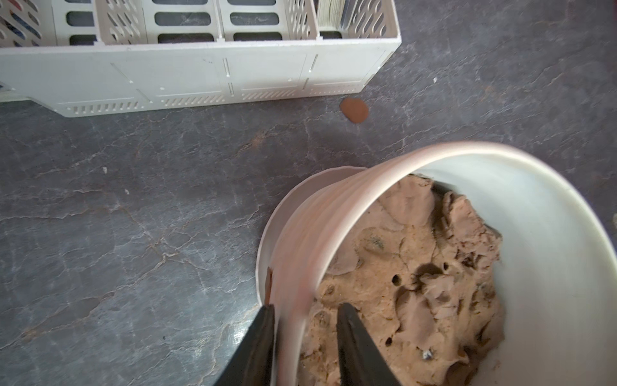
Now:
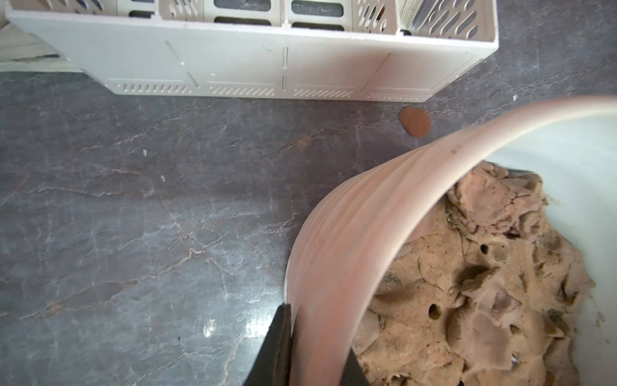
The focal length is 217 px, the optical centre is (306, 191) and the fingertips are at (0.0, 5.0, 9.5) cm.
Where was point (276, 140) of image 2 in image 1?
[232, 141]
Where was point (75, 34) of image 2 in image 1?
[19, 66]
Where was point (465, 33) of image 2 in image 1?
[379, 31]
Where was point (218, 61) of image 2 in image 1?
[164, 76]
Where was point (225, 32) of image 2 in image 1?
[166, 50]
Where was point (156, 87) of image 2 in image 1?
[108, 106]
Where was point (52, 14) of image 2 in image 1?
out of view
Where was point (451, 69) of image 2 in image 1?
[371, 63]
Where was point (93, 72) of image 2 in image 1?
[40, 98]
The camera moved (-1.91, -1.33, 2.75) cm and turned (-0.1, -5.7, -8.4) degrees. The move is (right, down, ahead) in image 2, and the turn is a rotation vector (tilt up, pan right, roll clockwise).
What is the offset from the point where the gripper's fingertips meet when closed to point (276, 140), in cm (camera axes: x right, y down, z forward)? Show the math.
Match in image 1: (232, 141)
Lens distortion: small
Corrected for the turn = (232, 141) rotated by (0.1, 5.7, 8.4) degrees = (263, 133)
Disparity in x = 263 - 276 = -13 px
Pixels from centre = 263 - 306 = -43 px
Depth = (focal length × move right - pixels from centre × move ahead) / disparity = (217 × (-1.91) - (-43) × 2.75) / (-13) = (-414.47 - (-118.25)) / (-13) = -296.22 / (-13) = 22.8 cm
Right of the camera ≈ -3.2 cm
Down from the camera ≈ -5.1 cm
Offset = (right, down, depth) - fingertips = (-3.2, -5.1, 22.8) - (0.0, 5.0, 9.5) = (-3.2, -10.1, 13.3) cm
Is that point where the fingertips would close? no
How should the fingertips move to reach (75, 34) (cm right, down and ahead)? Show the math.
Match in image 1: (19, 66)
Lens distortion: small
Corrected for the turn = (19, 66) rotated by (0.1, 5.7, 8.4) degrees = (89, 44)
Disparity in x = 89 - 75 = 14 px
Pixels from centre = 89 - 306 = -217 px
Depth = (focal length × move right - pixels from centre × move ahead) / disparity = (217 × (-1.91) - (-217) × 2.75) / 14 = (-414.47 - (-596.75)) / 14 = 182.28 / 14 = 13.0 cm
Right of the camera ≈ -13.9 cm
Down from the camera ≈ -8.8 cm
Offset = (right, down, depth) - fingertips = (-13.9, -8.8, 13.0) - (0.0, 5.0, 9.5) = (-13.9, -13.8, 3.5) cm
Is that point where the fingertips would close? no
